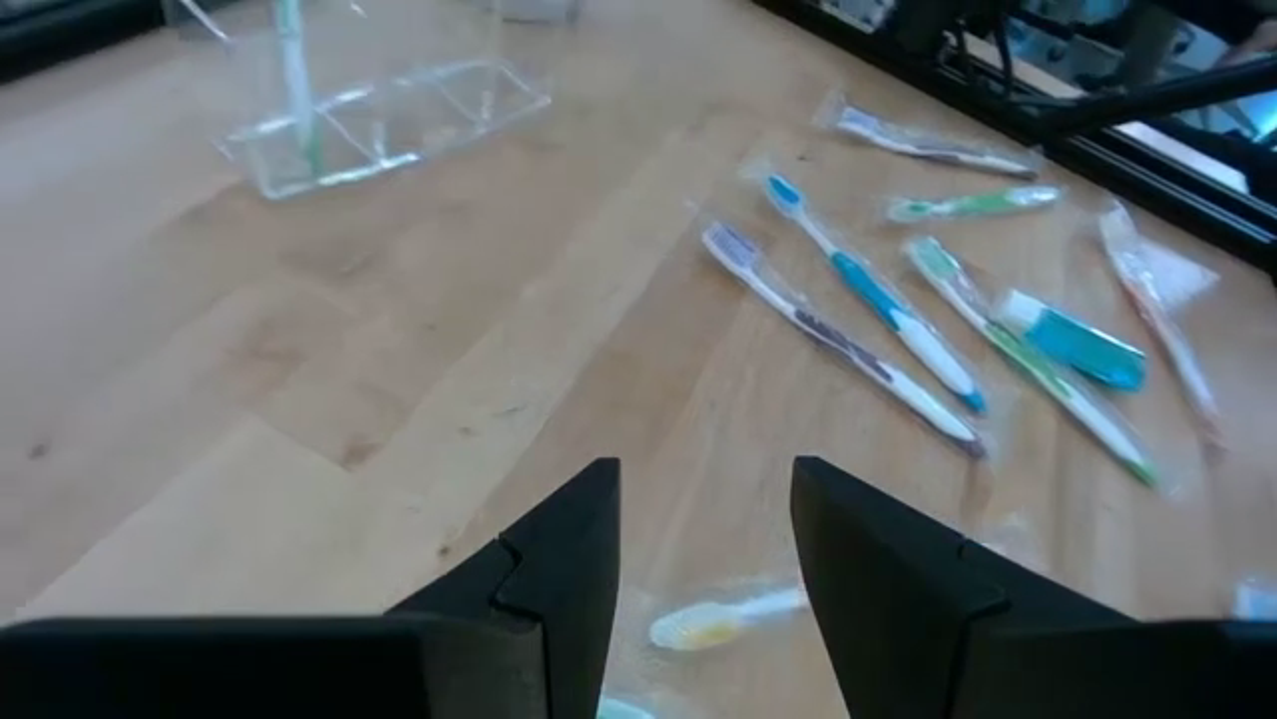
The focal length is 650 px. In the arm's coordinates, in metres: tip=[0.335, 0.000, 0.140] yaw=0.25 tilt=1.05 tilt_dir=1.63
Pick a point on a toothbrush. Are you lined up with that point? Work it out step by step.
Toothbrush: at (914, 332)
Where the gripper would land if it went straight down: (548, 676)
Gap right in the image ≈ 0.182 m
Gap up in the image ≈ 0.181 m
Image right, in the arm's axes = (cos(yaw), sin(yaw)) = (cos(0.25), sin(0.25)) = (0.969, 0.247)
Image up, in the arm's axes = (-sin(yaw), cos(yaw)) = (-0.247, 0.969)
Move = gap right * image right + gap up * image up = 0.182 * (0.969, 0.247) + 0.181 * (-0.247, 0.969) = (0.132, 0.220) m
Target = tip + move = (0.335, 0.000) + (0.132, 0.220) = (0.467, 0.220) m
Distance to move = sqrt(0.132^2 + 0.220^2) = 0.257 m
Lined up (within 0.02 m)? 0.257 >= 0.02, so no
